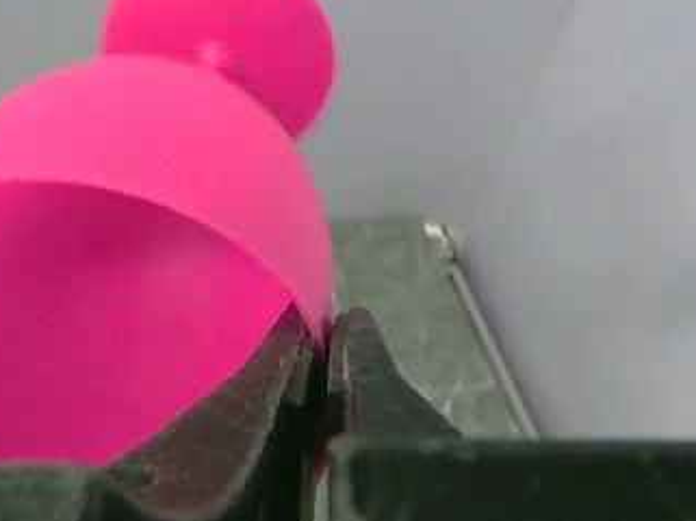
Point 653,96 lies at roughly 26.5 inches from the camera.
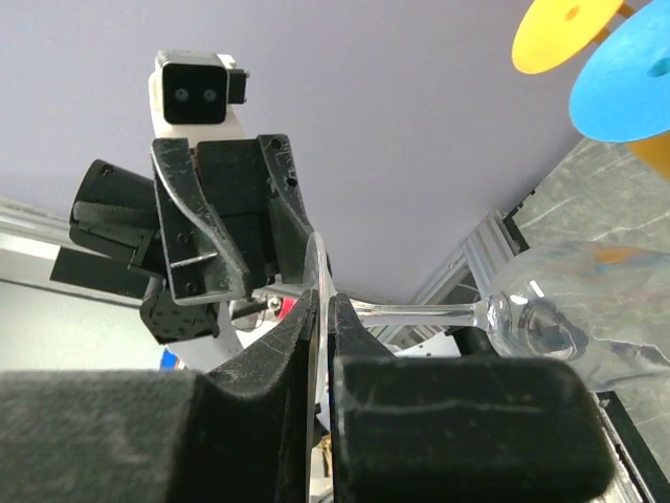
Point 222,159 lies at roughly 10.7 inches from the camera.
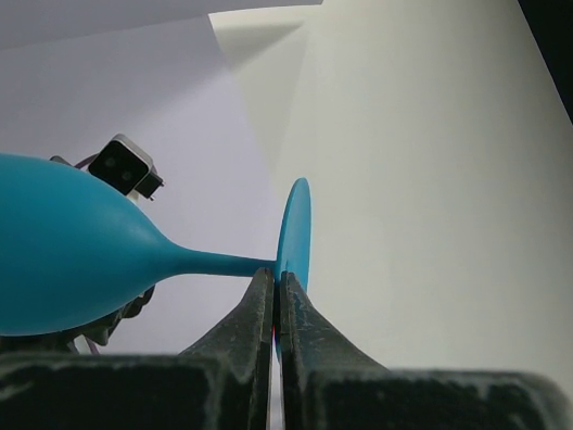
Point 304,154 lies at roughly 43.3 inches from the camera.
